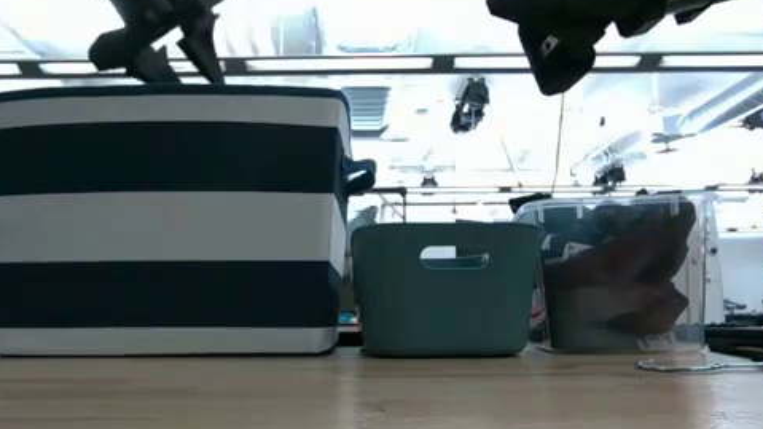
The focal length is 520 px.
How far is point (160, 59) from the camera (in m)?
0.607
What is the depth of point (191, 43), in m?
0.538
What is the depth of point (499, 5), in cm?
28.2
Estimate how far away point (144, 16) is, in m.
0.530
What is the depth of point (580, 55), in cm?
32.5
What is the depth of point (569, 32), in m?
0.304
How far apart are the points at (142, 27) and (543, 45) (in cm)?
43.5
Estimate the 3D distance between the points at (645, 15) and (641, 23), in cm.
0.5
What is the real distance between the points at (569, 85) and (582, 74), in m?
0.015
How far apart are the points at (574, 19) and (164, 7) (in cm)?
42.5
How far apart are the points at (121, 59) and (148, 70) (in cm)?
3.3
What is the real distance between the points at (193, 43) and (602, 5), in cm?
40.8
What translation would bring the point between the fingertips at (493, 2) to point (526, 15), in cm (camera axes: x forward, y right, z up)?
0.4, 2.0, -0.5
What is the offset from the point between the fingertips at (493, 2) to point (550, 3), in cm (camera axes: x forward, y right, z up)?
-0.7, 2.9, -0.5
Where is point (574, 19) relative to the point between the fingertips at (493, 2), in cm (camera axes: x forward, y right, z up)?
1.4, 5.1, -0.3
